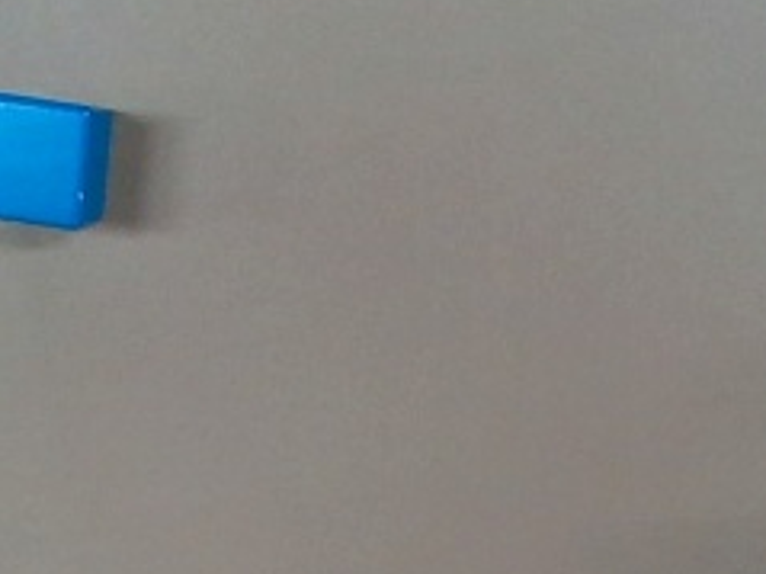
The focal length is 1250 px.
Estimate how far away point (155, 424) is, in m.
0.566
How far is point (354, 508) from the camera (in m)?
0.573
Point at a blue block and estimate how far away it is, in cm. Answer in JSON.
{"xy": [36, 168], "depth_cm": 49.6}
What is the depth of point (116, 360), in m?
0.560
